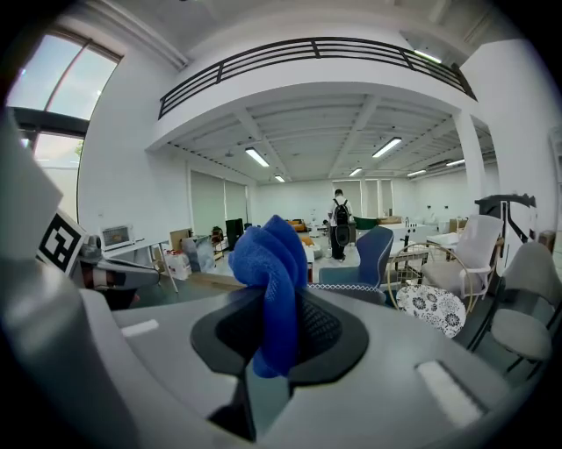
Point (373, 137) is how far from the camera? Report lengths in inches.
The camera is 96.6 inches from point (373, 137).
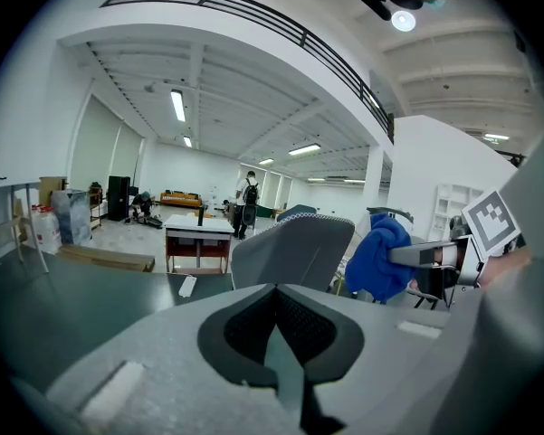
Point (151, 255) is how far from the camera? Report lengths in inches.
The camera is 59.0 inches from point (151, 255).
